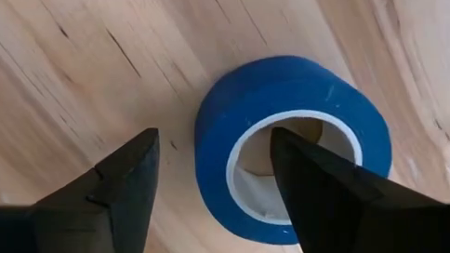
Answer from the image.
Query: How much should the claw move across and up or down to aim at the blue tape roll at pixel column 289, row 88? Round it.
Result: You'd go 2 cm right and 3 cm up.
